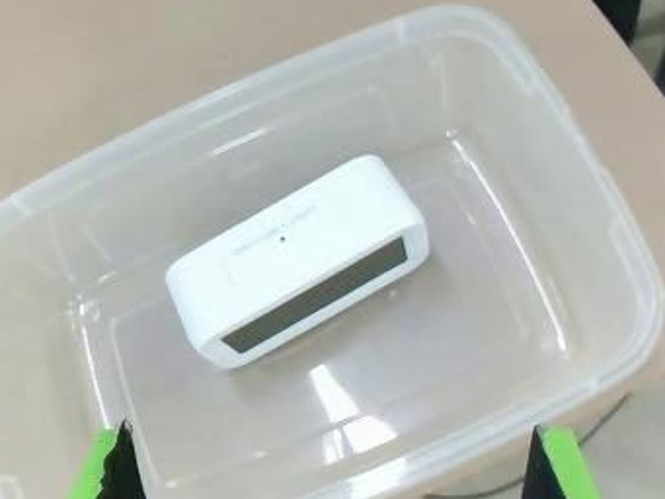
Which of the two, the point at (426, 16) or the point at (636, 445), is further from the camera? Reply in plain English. The point at (636, 445) is further.
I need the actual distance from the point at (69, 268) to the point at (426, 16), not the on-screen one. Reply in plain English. That's roughly 10.2 inches.
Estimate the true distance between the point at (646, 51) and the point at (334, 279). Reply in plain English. About 52.8 inches apart.
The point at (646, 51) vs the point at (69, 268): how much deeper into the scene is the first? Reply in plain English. It's 39.2 inches farther away.
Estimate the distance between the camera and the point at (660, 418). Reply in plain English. It's roughly 46.8 inches from the lens.
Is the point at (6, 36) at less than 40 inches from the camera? Yes.
